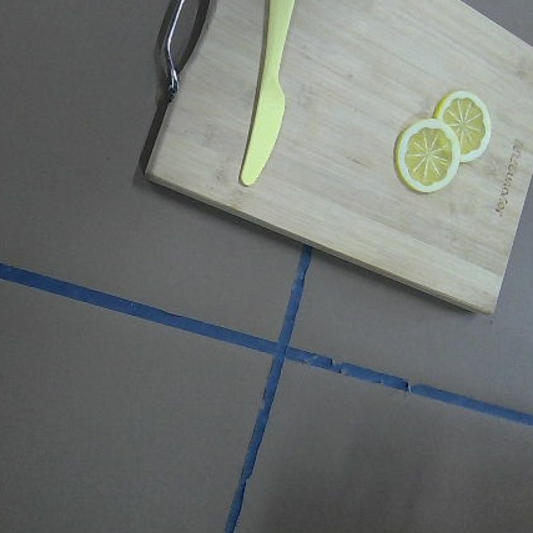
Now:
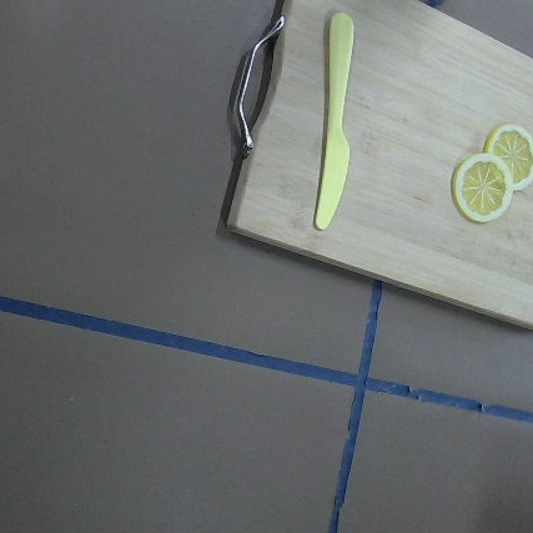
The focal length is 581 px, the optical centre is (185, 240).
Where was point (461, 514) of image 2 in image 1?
[376, 494]
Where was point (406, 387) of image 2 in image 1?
[328, 360]
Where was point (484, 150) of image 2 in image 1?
[434, 116]
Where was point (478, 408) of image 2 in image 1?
[405, 387]
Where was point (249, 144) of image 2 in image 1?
[173, 86]
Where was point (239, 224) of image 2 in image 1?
[156, 172]
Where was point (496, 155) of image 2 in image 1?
[445, 122]
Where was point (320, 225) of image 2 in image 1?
[246, 181]
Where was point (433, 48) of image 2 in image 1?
[388, 0]
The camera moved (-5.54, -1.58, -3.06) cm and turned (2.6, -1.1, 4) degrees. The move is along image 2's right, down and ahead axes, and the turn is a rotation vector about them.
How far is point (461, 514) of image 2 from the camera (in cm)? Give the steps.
Same point in image 1: (376, 494)
Lens distortion: small
Without the rotation = (376, 494) rotated by (-2.6, 1.1, -4) degrees = (411, 513)
Disparity in x = 411 - 461 = -50 px
Pixels from centre = 411 - 185 = 226 px
Depth = (focal length * move right - pixels from centre * move ahead) / disparity = (581 * (-5.54) - 226 * (-3.06)) / (-50) = (-3218.74 - (-691.56)) / (-50) = -2527.18 / (-50) = 50.5 cm
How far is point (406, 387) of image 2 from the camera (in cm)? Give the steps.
Same point in image 1: (328, 360)
Lens distortion: small
Without the rotation = (328, 360) rotated by (-2.6, 1.1, -4) degrees = (350, 378)
Disparity in x = 350 - 406 = -56 px
Pixels from centre = 350 - 185 = 165 px
Depth = (focal length * move right - pixels from centre * move ahead) / disparity = (581 * (-5.54) - 165 * (-3.06)) / (-56) = (-3218.74 - (-504.9)) / (-56) = -2713.84 / (-56) = 48.5 cm
